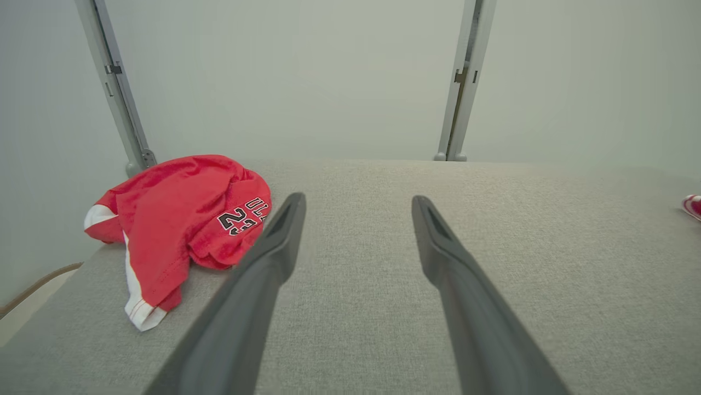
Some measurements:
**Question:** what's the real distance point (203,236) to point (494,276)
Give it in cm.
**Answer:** 29.9

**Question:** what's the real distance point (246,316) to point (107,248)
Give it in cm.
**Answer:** 36.5

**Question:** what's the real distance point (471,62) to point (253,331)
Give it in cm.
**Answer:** 89.9

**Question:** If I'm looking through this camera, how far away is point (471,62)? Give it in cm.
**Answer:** 77.2

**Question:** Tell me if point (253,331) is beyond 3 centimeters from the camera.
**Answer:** Yep

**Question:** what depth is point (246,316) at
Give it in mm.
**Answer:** 62

